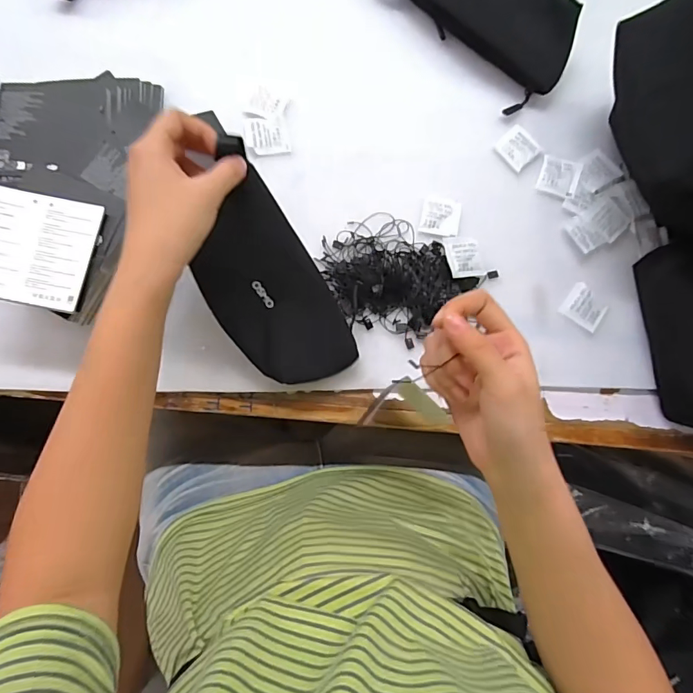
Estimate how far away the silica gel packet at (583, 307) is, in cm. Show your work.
Edges: (567, 295), (602, 319)
Physical size ≈ 4.2 cm
Apparent size = √((602 − 567)² + (319 − 295)²) = 42 px
Focal length ≈ 440 px
Distance = focal length × physical size / apparent size = 440 × 4.2 / 42 = 44.0 cm
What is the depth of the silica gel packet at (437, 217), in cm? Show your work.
Edges: (420, 213), (460, 220)
Physical size ≈ 4.0 cm
Apparent size = √((460 − 420)² + (220 − 213)²) = 41 px
Distance = focal length × physical size / apparent size = 440 × 4.0 / 41 = 42.9 cm
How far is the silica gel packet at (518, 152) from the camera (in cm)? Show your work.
Edges: (504, 134), (530, 162)
Physical size ≈ 4.0 cm
Apparent size = √((530 − 504)² + (162 − 134)²) = 38 px
Distance = focal length × physical size / apparent size = 440 × 4.0 / 38 = 46.3 cm
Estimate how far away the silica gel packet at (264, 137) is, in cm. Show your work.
Edges: (244, 137), (289, 137)
Physical size ≈ 4.6 cm
Apparent size = 289 − 244 = 45 px
Distance = focal length × physical size / apparent size = 440 × 4.6 / 45 = 45.0 cm
